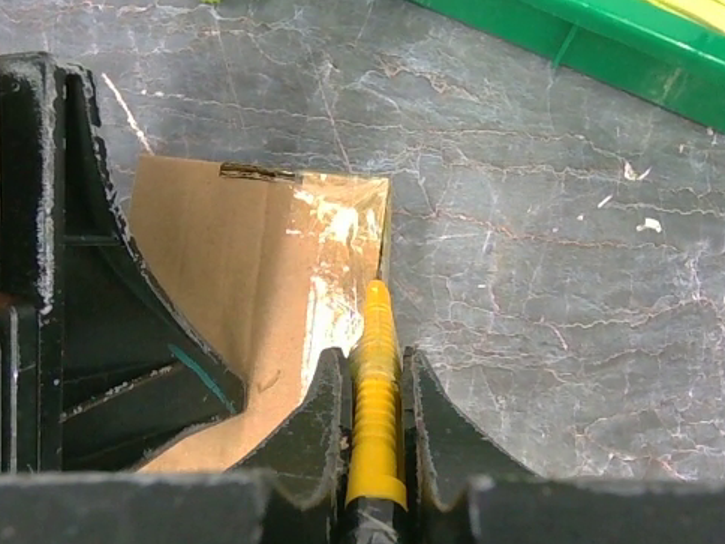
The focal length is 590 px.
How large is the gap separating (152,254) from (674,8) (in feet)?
0.671

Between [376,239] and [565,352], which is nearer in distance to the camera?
[376,239]

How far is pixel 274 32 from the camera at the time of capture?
0.273 m

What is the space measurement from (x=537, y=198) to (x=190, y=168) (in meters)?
0.145

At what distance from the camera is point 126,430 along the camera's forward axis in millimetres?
161

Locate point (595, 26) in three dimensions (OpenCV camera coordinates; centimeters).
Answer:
(8.3, -8.8, 20.8)

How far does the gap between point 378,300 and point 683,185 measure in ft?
0.556

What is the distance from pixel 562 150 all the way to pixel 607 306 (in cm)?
7.2

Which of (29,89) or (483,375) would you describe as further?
(483,375)

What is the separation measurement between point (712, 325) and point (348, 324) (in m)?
0.162

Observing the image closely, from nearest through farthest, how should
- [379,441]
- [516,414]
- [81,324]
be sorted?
1. [379,441]
2. [81,324]
3. [516,414]

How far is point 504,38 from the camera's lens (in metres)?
0.264

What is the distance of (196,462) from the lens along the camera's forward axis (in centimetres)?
20.0

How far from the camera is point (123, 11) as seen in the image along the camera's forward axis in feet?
0.913

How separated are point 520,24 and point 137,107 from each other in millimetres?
173

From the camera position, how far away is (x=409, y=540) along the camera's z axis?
0.080 m

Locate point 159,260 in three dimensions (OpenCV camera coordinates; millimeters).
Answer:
(-72, -4, 211)

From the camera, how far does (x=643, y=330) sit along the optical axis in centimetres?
24.6

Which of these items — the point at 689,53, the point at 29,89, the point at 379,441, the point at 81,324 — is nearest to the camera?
the point at 379,441

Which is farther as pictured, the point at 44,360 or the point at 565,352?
the point at 565,352

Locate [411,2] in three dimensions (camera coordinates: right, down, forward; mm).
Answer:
(23, -124, 272)

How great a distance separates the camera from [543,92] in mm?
263

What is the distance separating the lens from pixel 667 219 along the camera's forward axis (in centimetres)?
25.2
